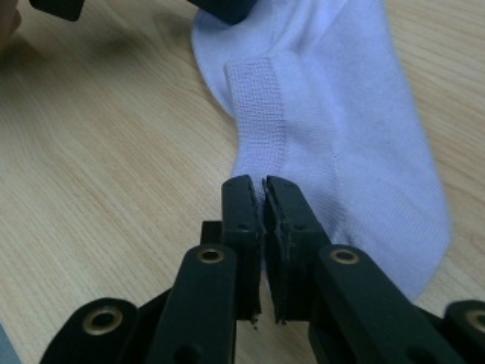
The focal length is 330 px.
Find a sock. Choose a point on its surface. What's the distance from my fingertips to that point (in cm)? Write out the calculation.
Where the fingertips would meet: at (254, 201), depth ≈ 11.2 cm
Sock: at (300, 70), depth ≈ 10.8 cm
Ahead = object depth - fingertip depth = 10.8 - 11.2 = -0.4 cm
Right of the fingertips ≈ 1.5 cm
Down from the fingertips ≈ -4.3 cm
Total distance = √(ahead² + right² + down²) = √((-0.4)² + 1.5² + (-4.3)²) = 4.6 cm
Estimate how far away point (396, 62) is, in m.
0.100
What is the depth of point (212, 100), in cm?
13.9
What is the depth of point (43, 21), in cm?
17.7
